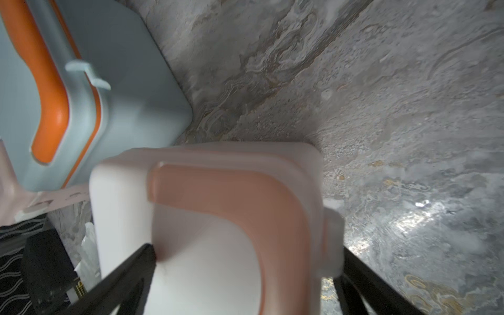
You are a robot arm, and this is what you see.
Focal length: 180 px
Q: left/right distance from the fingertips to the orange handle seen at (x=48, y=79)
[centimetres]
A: About 15.6 cm left.
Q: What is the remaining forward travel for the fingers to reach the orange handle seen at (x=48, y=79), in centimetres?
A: About 8.4 cm along the axis.
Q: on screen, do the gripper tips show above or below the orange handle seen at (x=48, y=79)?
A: In the photo, the gripper tips are below the orange handle seen at (x=48, y=79).
